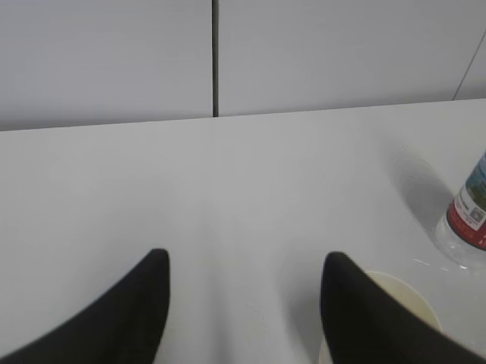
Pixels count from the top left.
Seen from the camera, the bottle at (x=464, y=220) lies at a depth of 0.345m.
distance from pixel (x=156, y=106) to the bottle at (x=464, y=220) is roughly 0.400m
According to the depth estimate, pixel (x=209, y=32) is 0.471m from the camera.
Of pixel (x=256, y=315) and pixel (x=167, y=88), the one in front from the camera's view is pixel (x=256, y=315).
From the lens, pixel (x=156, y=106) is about 0.532m away.
